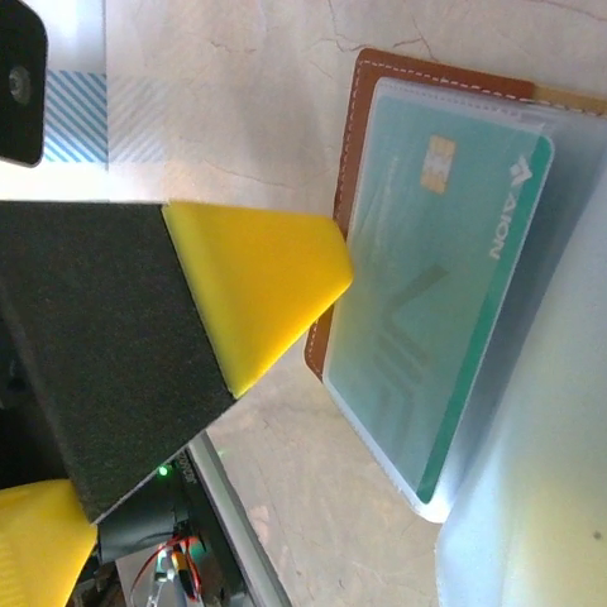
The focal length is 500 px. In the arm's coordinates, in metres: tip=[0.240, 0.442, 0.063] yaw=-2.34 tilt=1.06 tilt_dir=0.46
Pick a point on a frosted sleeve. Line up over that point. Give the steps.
Frosted sleeve: at (602, 381)
Spot straight below the gripper: (442, 445)
Gap right in the image ≈ 0.032 m
Gap up in the image ≈ 0.023 m
Image right, in the arm's axes = (cos(yaw), sin(yaw)) = (cos(-2.34), sin(-2.34)) = (-0.696, -0.718)
Image up, in the arm's axes = (-sin(yaw), cos(yaw)) = (0.718, -0.696)
Move = gap right · image right + gap up · image up = 0.032 · (-0.696, -0.718) + 0.023 · (0.718, -0.696) = (-0.006, -0.039) m
New position = tip + move = (0.240, 0.442) + (-0.006, -0.039) = (0.234, 0.403) m
Distance to move = √((-0.006)² + (-0.039)²) = 0.039 m
Lined up to begin with (within 0.02 m)? 0.039 ≥ 0.02, so no
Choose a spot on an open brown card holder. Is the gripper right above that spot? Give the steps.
Open brown card holder: at (450, 76)
Spot straight below the gripper: (442, 445)
Gap right in the image ≈ -0.011 m
Gap up in the image ≈ 0.082 m
Image right, in the arm's axes = (cos(yaw), sin(yaw)) = (cos(-2.34), sin(-2.34)) = (-0.696, -0.718)
Image up, in the arm's axes = (-sin(yaw), cos(yaw)) = (0.718, -0.696)
Move = gap right · image right + gap up · image up = -0.011 · (-0.696, -0.718) + 0.082 · (0.718, -0.696) = (0.067, -0.049) m
New position = tip + move = (0.240, 0.442) + (0.067, -0.049) = (0.307, 0.393) m
Distance to move = √(0.067² + (-0.049)²) = 0.083 m
Lined up (within 0.02 m)? 0.083 ≥ 0.02, so no
